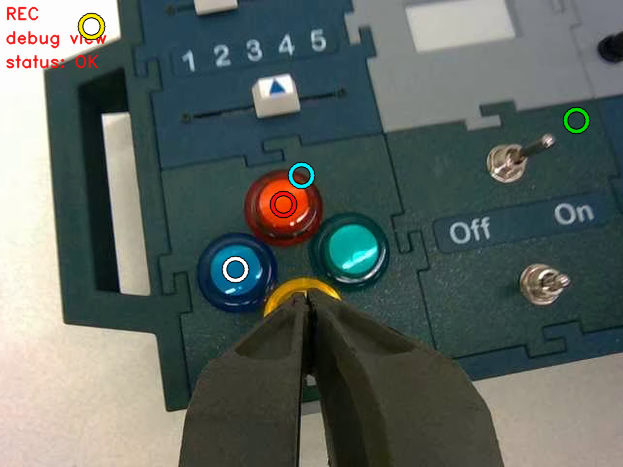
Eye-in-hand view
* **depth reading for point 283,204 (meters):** 0.170
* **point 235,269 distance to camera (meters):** 0.164
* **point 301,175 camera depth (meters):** 0.177
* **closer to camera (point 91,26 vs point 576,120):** point 576,120
